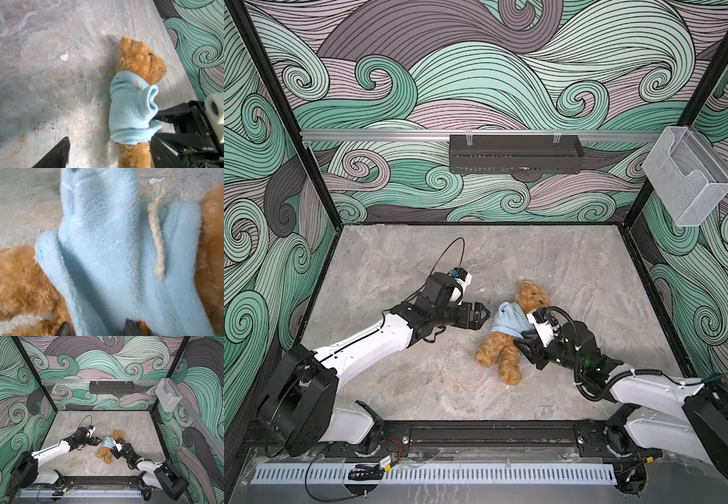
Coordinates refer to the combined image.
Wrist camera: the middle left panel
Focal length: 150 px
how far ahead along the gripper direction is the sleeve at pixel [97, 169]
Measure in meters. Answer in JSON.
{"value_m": 0.026}
